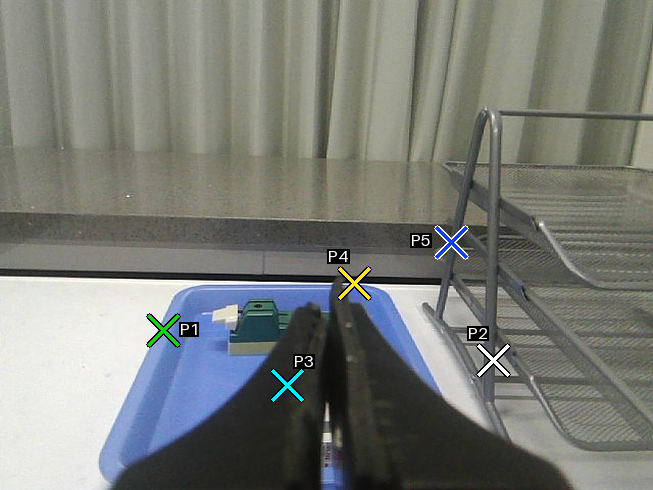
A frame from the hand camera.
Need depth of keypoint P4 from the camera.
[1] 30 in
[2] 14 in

1

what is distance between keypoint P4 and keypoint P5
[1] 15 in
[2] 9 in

2

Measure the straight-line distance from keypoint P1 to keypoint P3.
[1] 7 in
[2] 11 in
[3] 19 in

3

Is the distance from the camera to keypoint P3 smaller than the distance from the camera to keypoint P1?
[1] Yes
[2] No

1

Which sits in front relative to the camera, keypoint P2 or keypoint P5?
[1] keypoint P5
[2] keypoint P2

2

